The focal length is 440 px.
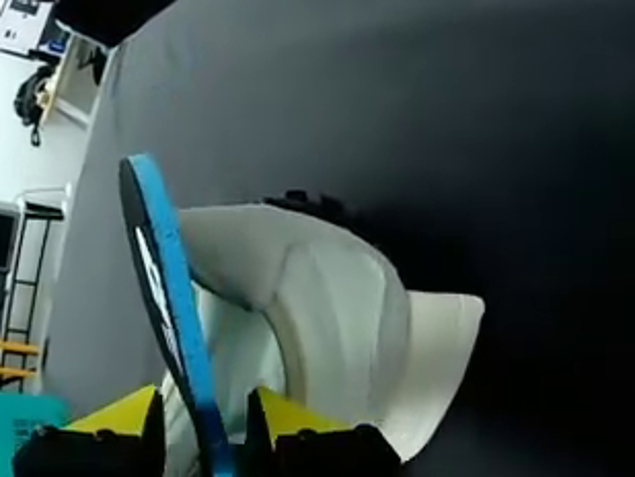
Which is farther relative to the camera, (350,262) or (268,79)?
(268,79)

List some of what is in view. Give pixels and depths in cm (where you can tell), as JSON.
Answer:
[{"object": "shoe", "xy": [346, 307], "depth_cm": 12.8}, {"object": "insole", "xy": [161, 278]}]

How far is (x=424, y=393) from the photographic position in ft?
0.494

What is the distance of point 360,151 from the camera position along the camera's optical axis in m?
0.228

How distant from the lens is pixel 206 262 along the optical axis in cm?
11.6

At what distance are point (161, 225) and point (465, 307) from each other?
114 millimetres

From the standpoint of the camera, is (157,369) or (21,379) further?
(21,379)

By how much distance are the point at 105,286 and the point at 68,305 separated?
22.0 cm

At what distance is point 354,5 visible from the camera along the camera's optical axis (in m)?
0.248

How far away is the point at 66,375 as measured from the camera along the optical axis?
0.594m

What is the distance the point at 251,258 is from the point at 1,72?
120.70 inches

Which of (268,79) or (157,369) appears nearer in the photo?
(268,79)

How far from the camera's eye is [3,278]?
209.2 centimetres

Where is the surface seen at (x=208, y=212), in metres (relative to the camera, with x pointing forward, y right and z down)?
(0.124, -0.032, -0.008)

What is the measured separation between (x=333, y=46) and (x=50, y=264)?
3088 millimetres

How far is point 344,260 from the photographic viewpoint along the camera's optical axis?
13.2 cm

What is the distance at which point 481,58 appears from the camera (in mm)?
178

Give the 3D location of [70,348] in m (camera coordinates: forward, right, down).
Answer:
(0.595, -0.383, 0.182)
